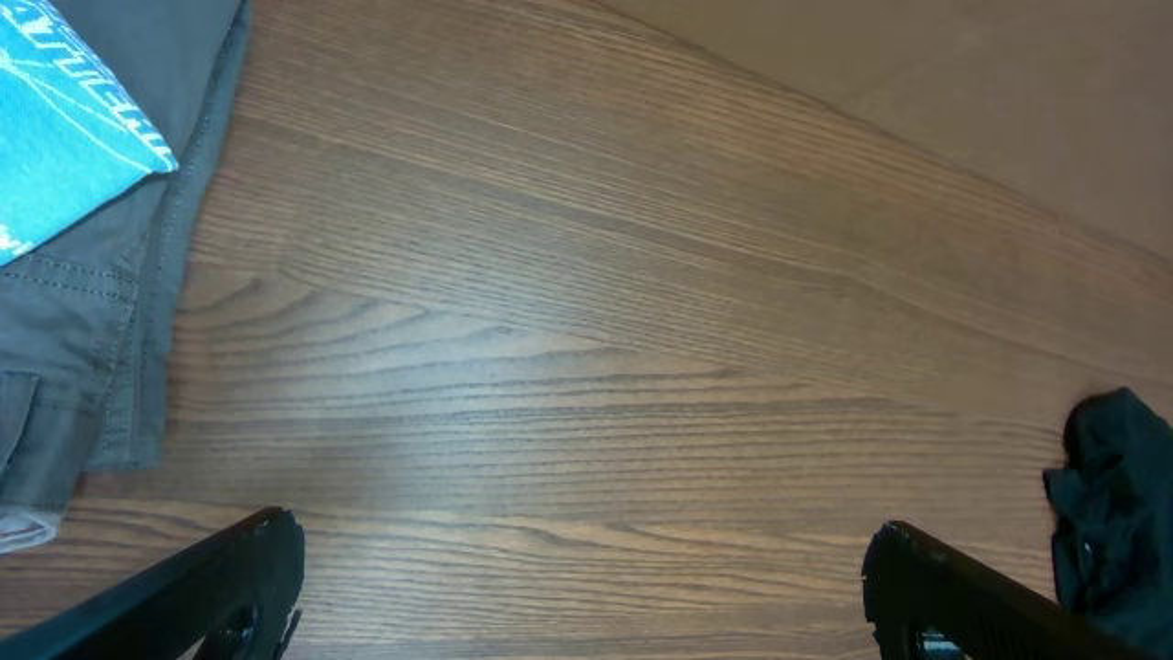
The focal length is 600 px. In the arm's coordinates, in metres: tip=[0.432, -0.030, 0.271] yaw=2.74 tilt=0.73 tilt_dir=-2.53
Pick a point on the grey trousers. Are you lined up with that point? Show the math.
Grey trousers: at (92, 286)
Where the gripper would land if lowered straight down: (375, 451)
Offset right in the picture ~ -0.120 m
Offset up in the picture ~ 0.068 m
Picture right, in the arm's axes = (cos(yaw), sin(yaw)) = (cos(2.74), sin(2.74)) = (-0.920, 0.391)
Picture up, in the arm's axes = (-sin(yaw), cos(yaw)) = (-0.391, -0.920)
Move = offset right * picture right + offset up * picture up = -0.120 * (-0.920, 0.391) + 0.068 * (-0.391, -0.920) = (0.084, -0.109) m
Target = tip + move = (0.432, -0.030) + (0.084, -0.109) = (0.516, -0.139) m
Distance to move = sqrt(0.084**2 + (-0.109)**2) = 0.138 m
Lined up (within 0.02 m)? 0.138 >= 0.02, so no
